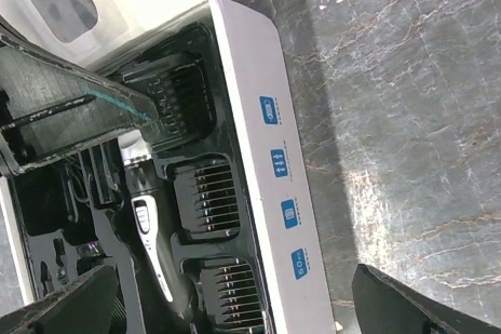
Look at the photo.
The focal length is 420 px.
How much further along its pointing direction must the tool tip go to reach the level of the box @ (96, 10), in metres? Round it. 0.17 metres
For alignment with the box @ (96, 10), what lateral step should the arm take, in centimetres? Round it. 8 centimetres to the left
